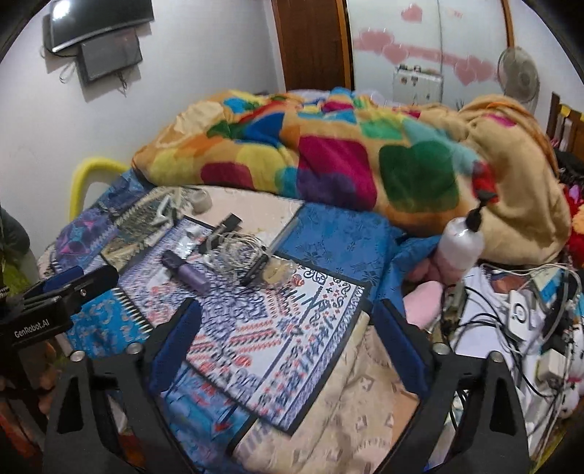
Report the depth value at the tube seen at column 186, row 274. Use a full sentence.
In camera coordinates, the tube seen at column 186, row 274 has a depth of 256 mm.
Report the depth value at the spot at column 361, row 410. Use a full sentence.
In camera coordinates, the spot at column 361, row 410 has a depth of 170 mm.
Report the depth value at the pump bottle seen at column 462, row 241. Use a full sentence.
In camera coordinates, the pump bottle seen at column 462, row 241 has a depth of 235 mm.
Report the depth value at the spot at column 461, row 181. Use a full sentence.
In camera coordinates, the spot at column 461, row 181 has a depth of 293 mm.
